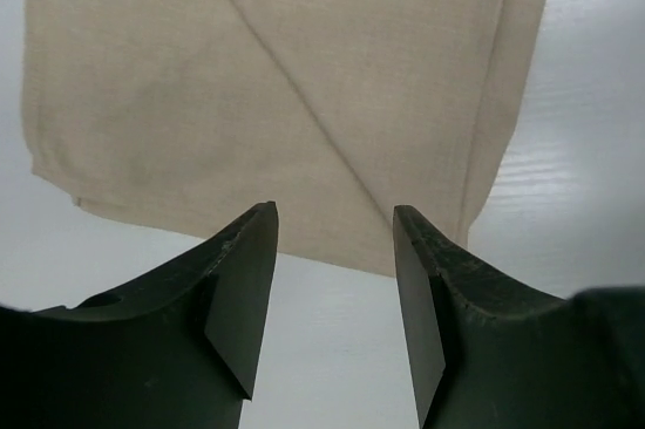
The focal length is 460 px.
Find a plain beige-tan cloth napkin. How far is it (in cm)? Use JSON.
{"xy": [305, 42], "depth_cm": 24.0}
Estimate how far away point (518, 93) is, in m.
0.241
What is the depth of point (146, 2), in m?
0.238
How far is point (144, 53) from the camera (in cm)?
24.4
